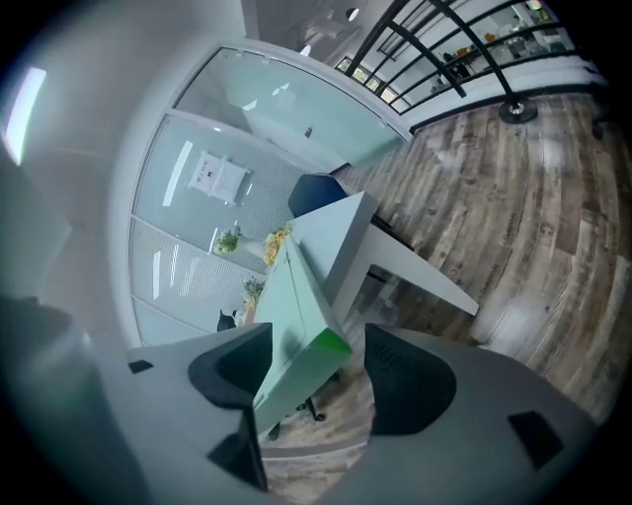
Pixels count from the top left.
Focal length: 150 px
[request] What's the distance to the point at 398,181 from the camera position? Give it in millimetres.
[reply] around 1248 mm
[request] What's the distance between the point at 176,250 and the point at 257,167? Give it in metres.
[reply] around 1.156 m
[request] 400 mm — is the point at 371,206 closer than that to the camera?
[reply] yes
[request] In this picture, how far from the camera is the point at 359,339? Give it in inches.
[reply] around 38.6 in
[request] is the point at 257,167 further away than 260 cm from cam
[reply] no
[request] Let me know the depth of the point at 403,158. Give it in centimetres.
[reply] around 127.8 cm
